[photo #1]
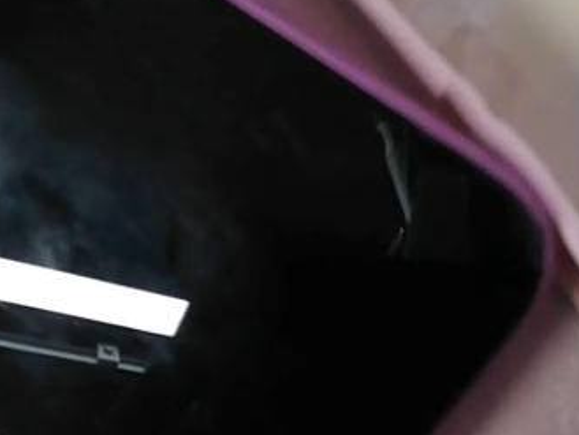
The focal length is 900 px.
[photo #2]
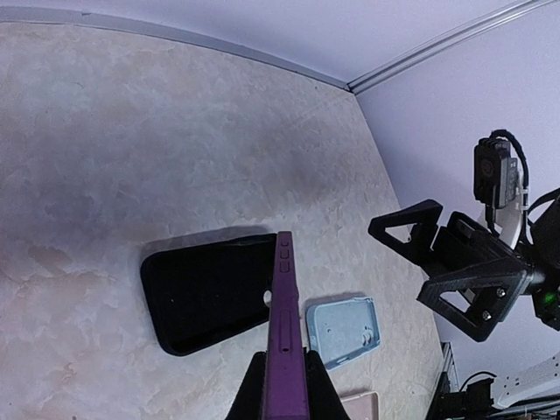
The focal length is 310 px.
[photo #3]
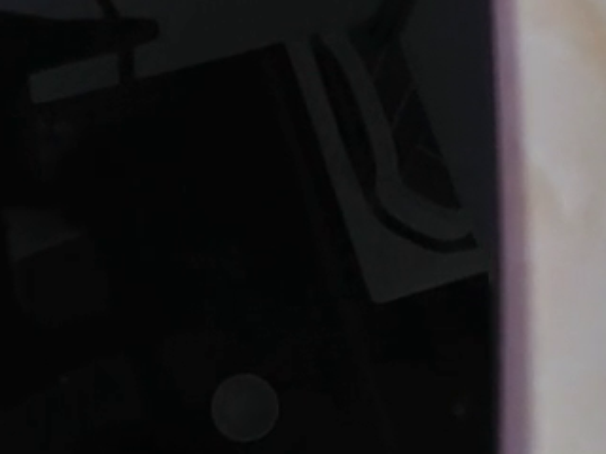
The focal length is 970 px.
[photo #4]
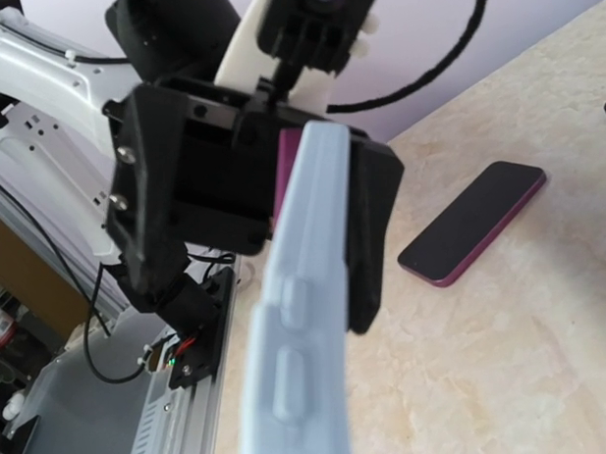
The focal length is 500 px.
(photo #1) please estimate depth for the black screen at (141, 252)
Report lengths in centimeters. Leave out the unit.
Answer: 11.1
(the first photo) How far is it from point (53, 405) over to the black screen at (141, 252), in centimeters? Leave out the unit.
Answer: 2.6
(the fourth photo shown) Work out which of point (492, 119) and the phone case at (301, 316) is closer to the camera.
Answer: phone case at (301, 316)
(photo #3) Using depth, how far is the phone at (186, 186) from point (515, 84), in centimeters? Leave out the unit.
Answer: 4.6
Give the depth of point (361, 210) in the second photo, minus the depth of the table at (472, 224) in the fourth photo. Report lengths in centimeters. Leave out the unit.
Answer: 7.5
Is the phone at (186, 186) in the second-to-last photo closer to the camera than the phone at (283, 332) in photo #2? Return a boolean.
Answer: false
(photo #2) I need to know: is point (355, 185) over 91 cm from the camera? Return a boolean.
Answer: false
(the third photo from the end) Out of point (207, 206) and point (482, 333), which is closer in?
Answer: point (482, 333)
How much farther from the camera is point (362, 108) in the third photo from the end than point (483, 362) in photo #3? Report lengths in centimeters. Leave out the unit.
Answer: 64.6
